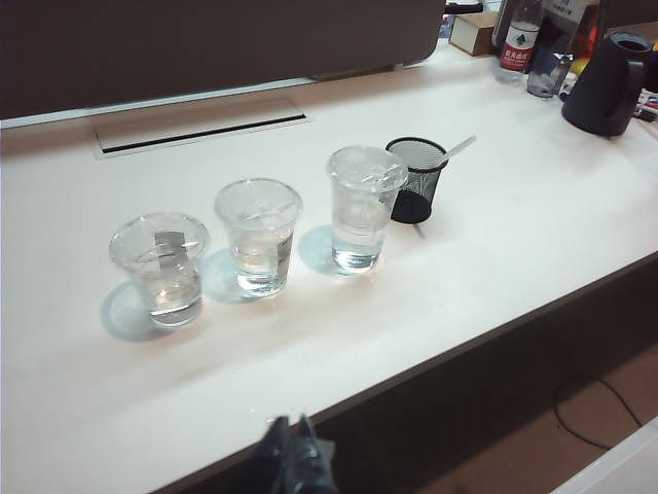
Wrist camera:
Q: My fingers vs the shortest cup near (158, 247): how far apart, left to right, in cm? Digits only. Positive means right.
A: -17.8
Q: gripper pushed 20 cm where it points... still short of the shortest cup near (158, 247)?
A: Yes
